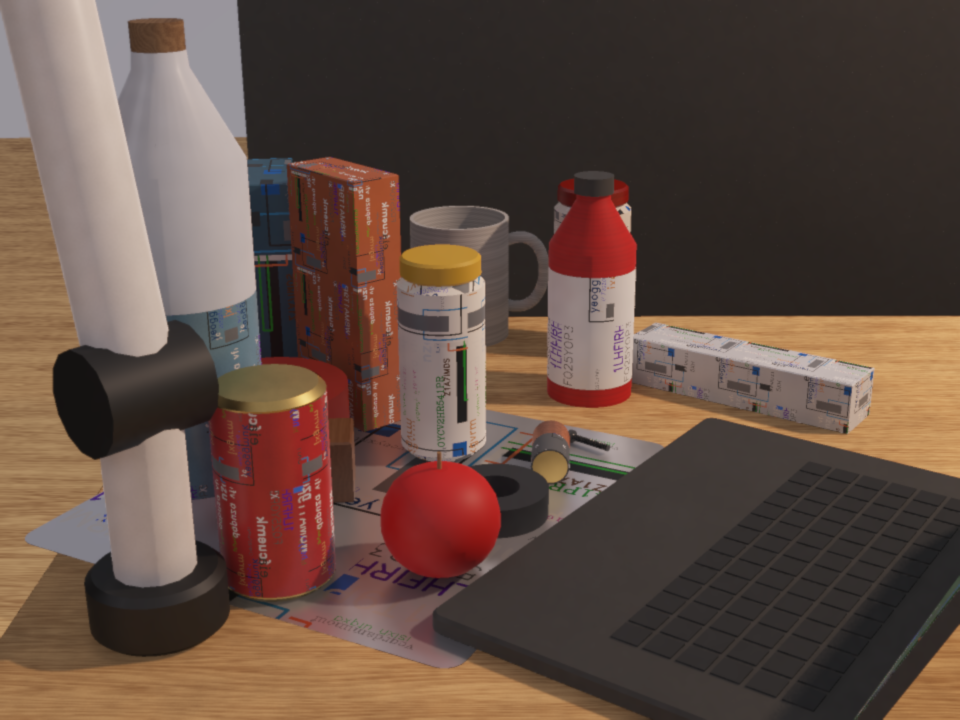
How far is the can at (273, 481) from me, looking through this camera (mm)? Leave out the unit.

695

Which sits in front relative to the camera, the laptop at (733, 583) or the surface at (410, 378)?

laptop at (733, 583)

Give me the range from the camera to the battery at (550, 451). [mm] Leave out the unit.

856

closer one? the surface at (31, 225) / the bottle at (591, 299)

bottle at (591, 299)

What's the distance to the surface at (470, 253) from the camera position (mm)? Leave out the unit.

874

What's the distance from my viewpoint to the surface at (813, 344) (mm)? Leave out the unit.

1124

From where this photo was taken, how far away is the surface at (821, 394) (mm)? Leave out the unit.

942

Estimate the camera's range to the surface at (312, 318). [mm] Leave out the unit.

967

